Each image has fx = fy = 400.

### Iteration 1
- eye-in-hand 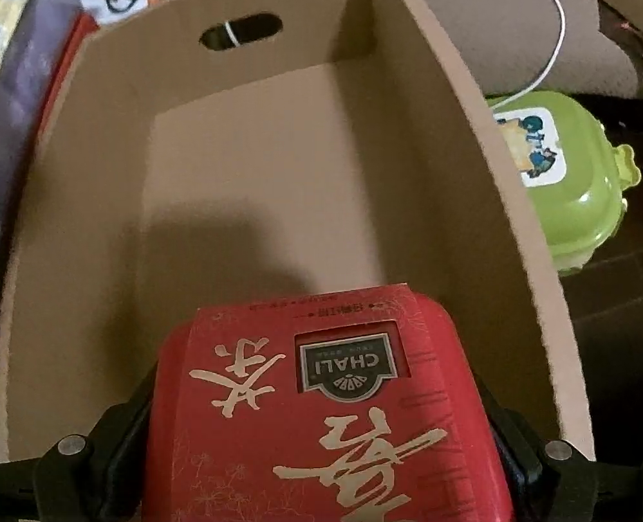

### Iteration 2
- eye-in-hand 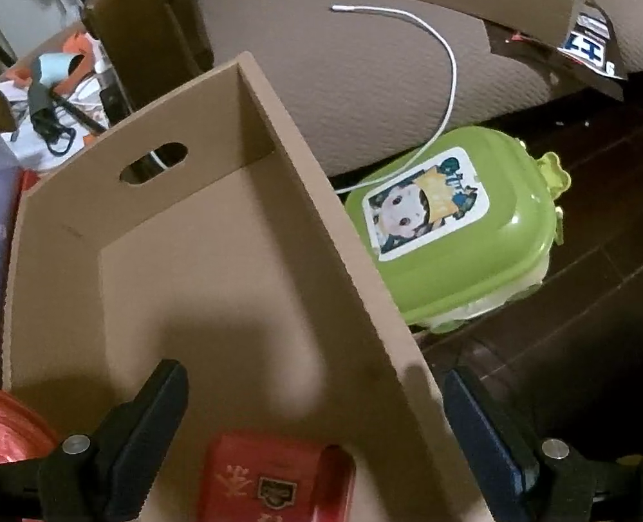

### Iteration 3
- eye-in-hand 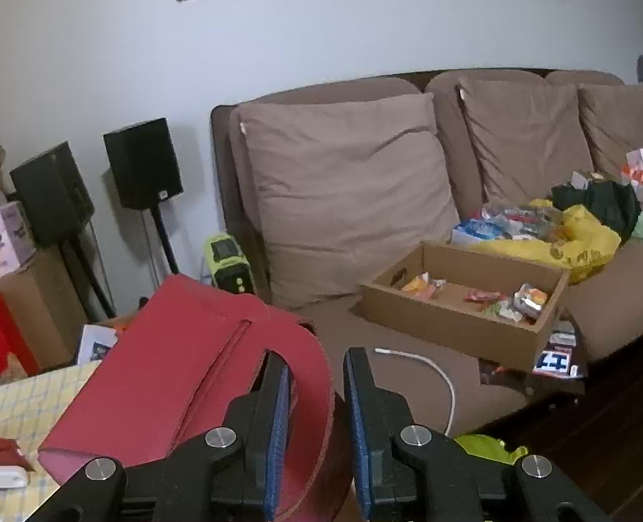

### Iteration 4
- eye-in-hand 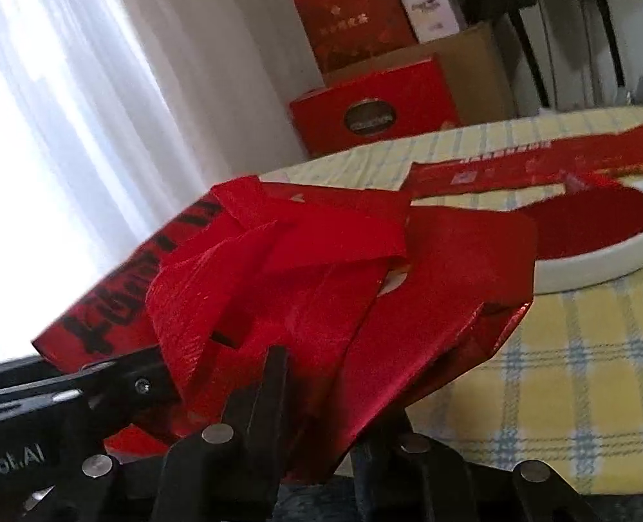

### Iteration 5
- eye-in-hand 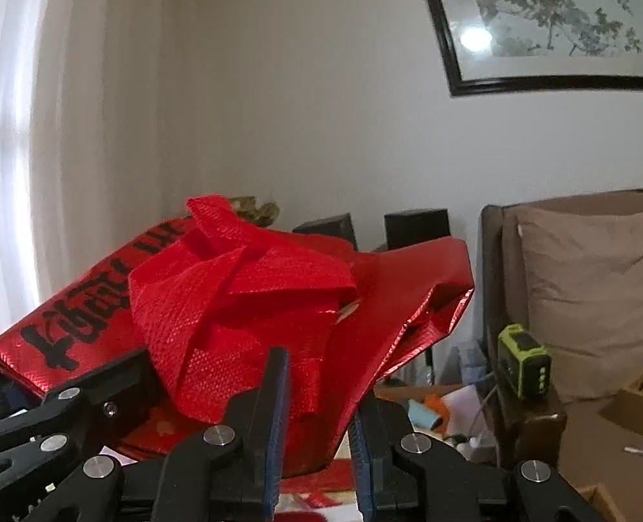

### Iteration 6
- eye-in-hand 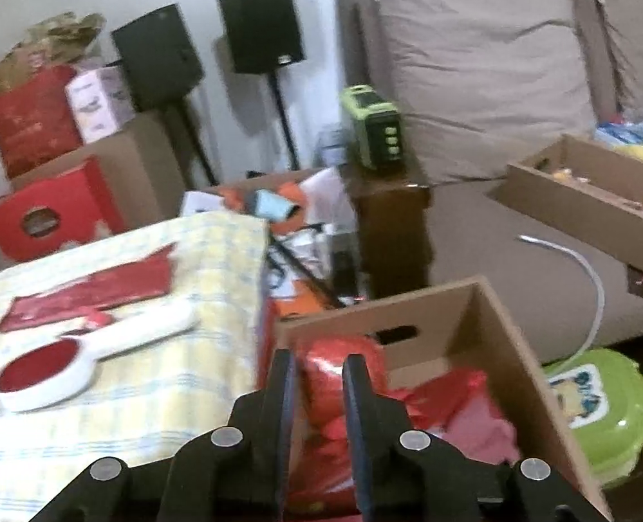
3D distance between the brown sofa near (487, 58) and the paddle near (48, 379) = 93.3 centimeters
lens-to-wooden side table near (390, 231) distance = 49.7 centimeters
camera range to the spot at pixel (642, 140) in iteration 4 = 22.8 centimeters
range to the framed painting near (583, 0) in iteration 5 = 102.4 centimeters
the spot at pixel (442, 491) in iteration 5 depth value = 6.4 centimeters
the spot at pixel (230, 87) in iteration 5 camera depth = 132.2 centimeters
